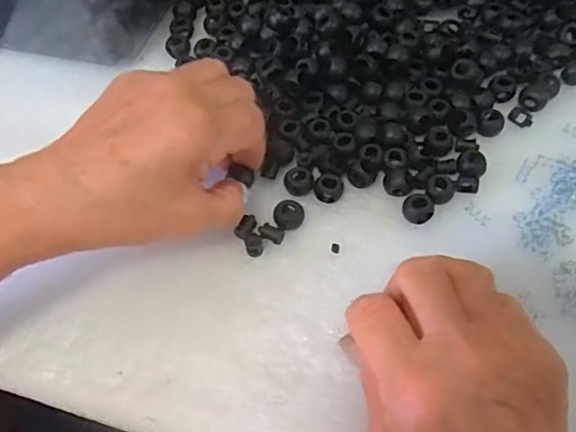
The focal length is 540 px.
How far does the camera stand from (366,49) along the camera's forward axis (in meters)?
0.361

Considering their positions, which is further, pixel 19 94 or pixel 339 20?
pixel 19 94

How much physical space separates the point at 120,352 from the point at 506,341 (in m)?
0.192

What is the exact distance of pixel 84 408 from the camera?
0.913ft

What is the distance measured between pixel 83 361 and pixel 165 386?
1.87 inches

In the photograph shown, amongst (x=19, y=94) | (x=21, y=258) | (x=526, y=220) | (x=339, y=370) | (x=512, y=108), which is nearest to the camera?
(x=21, y=258)

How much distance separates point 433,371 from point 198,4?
324 mm

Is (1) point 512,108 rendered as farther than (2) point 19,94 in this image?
No

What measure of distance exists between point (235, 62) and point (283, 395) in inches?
8.76

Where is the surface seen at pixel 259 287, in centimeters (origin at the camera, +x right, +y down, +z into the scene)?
(-1.6, 4.0, 30.2)

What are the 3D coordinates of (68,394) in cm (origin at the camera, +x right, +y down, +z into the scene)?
(-11.4, 9.2, 28.2)

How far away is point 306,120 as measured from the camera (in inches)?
13.65

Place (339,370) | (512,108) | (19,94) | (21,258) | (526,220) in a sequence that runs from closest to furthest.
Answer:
(21,258)
(339,370)
(526,220)
(512,108)
(19,94)

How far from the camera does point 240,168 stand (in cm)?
32.2

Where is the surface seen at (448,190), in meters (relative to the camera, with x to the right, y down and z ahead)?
(0.093, -0.015, 0.316)

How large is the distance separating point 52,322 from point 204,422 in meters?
0.102

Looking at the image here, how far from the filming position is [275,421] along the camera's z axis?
26.5 cm

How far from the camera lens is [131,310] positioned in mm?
302

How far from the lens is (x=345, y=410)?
0.874 ft

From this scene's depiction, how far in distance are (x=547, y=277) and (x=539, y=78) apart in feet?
0.465

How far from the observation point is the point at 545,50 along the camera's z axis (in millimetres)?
369

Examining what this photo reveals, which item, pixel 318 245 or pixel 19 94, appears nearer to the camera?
pixel 318 245

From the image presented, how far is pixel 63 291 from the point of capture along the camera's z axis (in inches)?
12.08
